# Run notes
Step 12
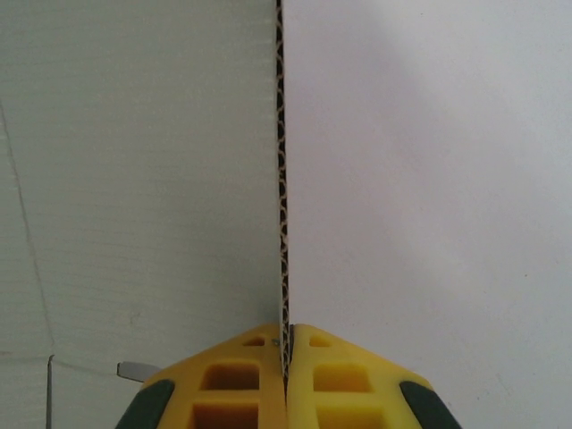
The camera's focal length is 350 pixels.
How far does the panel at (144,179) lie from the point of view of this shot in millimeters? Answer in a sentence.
The depth is 138 mm.

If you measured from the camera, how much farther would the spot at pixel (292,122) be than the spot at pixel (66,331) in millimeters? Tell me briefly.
Approximately 38 mm.

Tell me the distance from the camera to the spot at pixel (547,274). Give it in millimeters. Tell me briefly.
About 204 mm from the camera.

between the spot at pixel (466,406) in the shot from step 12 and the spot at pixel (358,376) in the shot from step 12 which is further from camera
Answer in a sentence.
It's the spot at pixel (466,406) in the shot from step 12.

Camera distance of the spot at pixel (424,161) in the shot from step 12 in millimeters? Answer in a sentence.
It's about 195 mm away.

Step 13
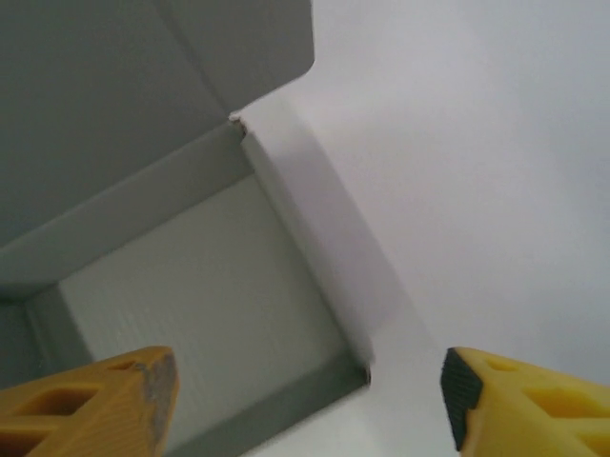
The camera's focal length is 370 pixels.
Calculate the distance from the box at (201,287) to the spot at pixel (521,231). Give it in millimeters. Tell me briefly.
Estimated: 158 mm.

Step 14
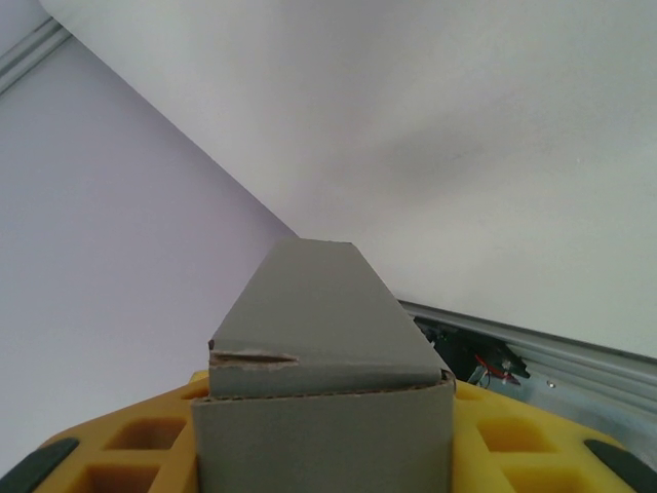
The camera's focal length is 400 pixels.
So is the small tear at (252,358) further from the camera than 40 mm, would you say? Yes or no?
yes

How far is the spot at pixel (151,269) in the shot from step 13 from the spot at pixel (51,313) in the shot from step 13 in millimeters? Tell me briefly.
55 mm or so.

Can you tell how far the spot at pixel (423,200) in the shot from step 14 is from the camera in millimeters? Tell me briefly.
313 mm.

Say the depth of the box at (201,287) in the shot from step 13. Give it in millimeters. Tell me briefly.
Approximately 183 mm.

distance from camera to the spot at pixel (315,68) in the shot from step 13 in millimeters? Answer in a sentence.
It's 194 mm away.

